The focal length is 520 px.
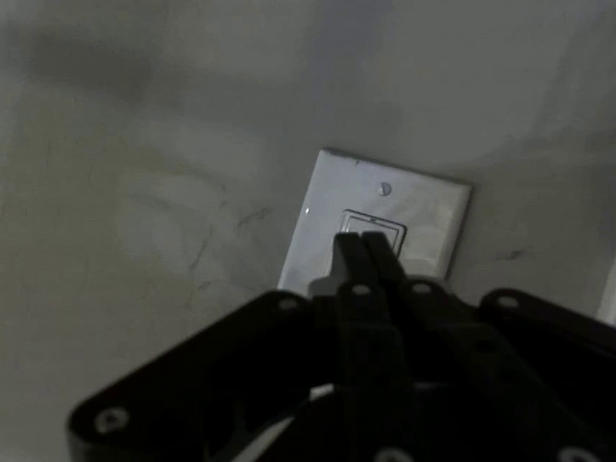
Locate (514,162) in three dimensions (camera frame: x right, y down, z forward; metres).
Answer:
(0.099, -0.033, 0.261)

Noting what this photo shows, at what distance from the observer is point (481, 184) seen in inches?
10.40

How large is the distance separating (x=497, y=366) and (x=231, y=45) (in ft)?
0.859

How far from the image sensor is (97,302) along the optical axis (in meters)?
0.316

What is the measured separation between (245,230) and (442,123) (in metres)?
0.119

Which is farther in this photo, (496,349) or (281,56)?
(281,56)

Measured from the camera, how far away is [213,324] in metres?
0.112

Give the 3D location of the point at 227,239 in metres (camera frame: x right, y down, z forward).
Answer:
(-0.046, 0.005, 0.296)

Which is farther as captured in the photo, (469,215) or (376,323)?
(469,215)

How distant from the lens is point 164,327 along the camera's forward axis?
302 millimetres

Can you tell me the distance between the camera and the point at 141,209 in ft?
1.024

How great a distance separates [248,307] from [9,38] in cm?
33.7

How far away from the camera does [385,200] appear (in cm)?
27.1

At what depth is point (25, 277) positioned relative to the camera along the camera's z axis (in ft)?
1.087

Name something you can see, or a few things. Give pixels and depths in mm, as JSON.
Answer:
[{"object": "light switch", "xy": [429, 203], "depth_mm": 265}]

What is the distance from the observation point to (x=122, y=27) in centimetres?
32.6

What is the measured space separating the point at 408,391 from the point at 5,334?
1.081 feet
